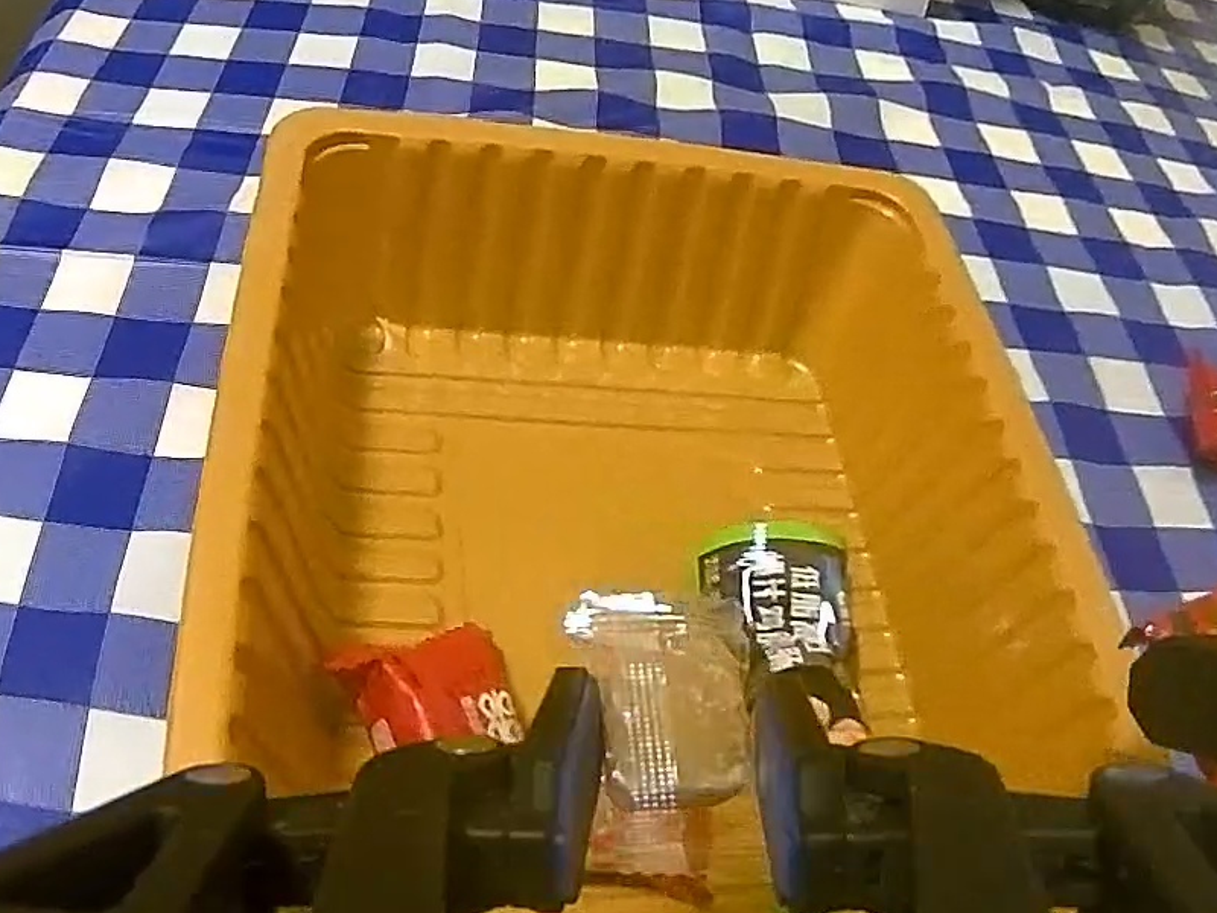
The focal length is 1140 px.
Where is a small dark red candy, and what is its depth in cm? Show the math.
Location: (429, 690)
Edge pixels: (358, 708), (507, 679)
Size in the image = √((507 − 358)² + (708 − 679)²) = 152 px
Real size ≈ 3.6 cm
Distance = focal length × real size / size in the image = 1140 × 3.6 / 152 = 27.0 cm
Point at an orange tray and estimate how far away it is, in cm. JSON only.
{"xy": [514, 367], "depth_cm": 36.4}
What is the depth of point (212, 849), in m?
0.078
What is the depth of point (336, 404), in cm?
32.2
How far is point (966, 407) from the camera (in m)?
0.322
